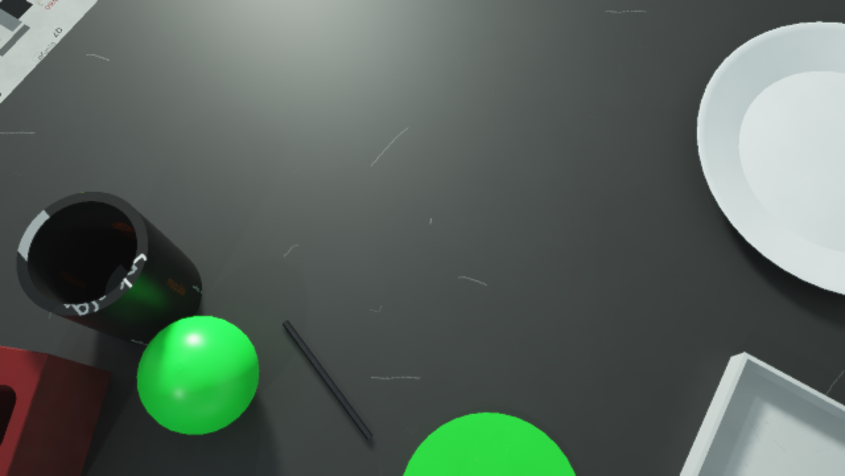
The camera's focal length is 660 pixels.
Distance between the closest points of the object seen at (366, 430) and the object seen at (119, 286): 0.048 metres
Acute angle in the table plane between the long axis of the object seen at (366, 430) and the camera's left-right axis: 51 degrees
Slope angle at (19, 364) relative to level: 0 degrees
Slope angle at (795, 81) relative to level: 1 degree
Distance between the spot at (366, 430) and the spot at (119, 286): 0.140 metres
